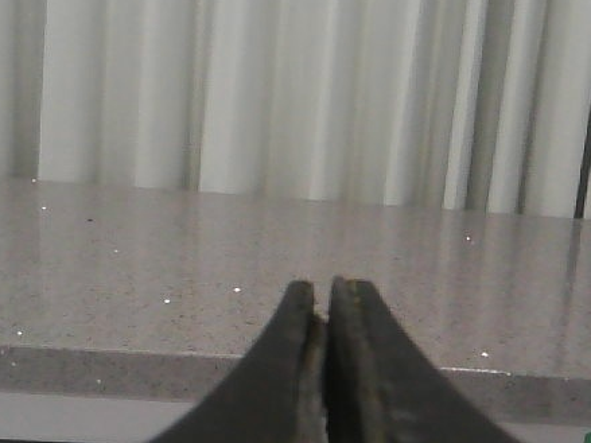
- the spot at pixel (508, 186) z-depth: 118.7 centimeters
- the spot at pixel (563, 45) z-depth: 112.9 centimeters
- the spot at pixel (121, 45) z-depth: 114.5 centimeters
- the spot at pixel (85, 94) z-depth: 116.1 centimeters
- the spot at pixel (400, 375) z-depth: 8.7 centimeters
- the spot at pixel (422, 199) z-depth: 121.8 centimeters
